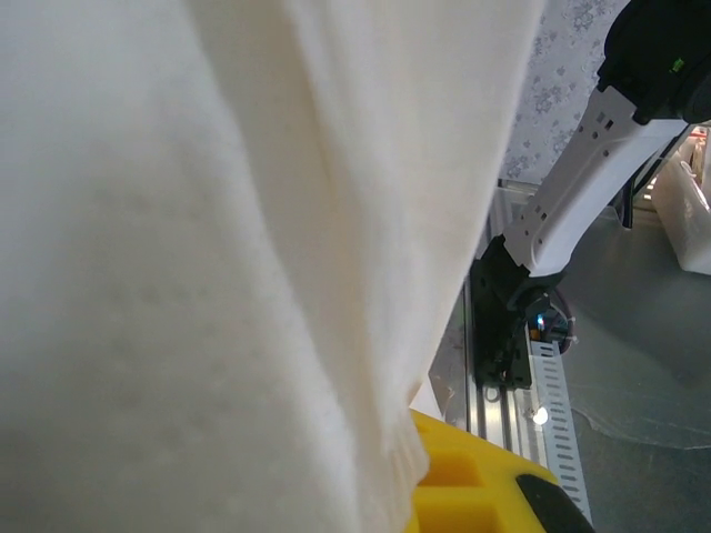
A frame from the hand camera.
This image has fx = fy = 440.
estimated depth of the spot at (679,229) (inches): 28.1
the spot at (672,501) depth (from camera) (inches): 18.9
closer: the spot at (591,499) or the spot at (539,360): spot at (591,499)
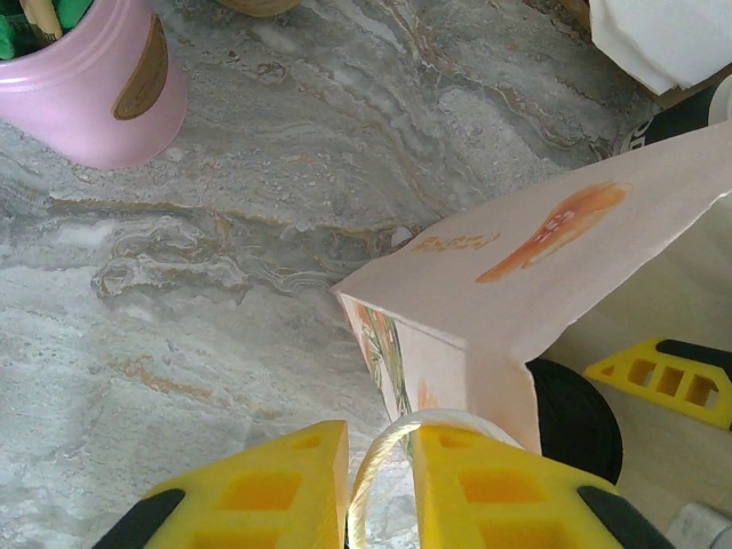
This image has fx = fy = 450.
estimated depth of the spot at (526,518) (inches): 2.2
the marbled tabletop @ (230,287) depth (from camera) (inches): 12.9
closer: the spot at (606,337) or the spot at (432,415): spot at (432,415)
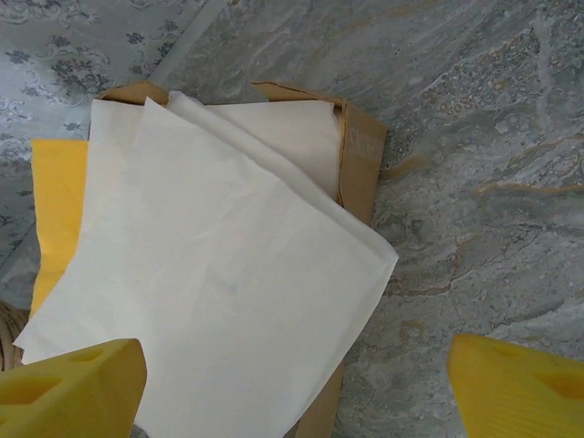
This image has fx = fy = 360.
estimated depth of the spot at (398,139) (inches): 8.0
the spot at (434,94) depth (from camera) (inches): 7.6
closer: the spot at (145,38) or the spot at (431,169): spot at (431,169)
